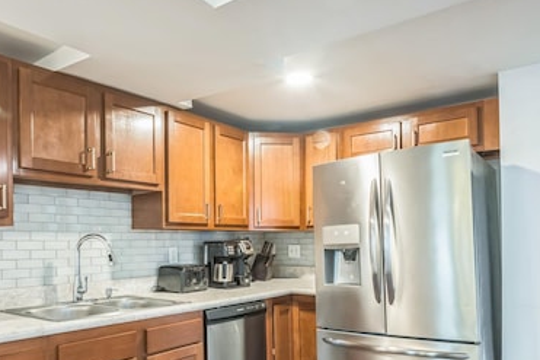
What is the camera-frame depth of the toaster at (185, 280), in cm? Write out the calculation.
Edges: (156, 278), (208, 278)
Real size across the view ≈ 35.6 cm
Size in pixels = 208 - 156 = 52 px
Focal length ≈ 460 px
Distance from the camera = focal length × real size / size in pixels = 460 × 35.6 / 52 = 314.9 cm
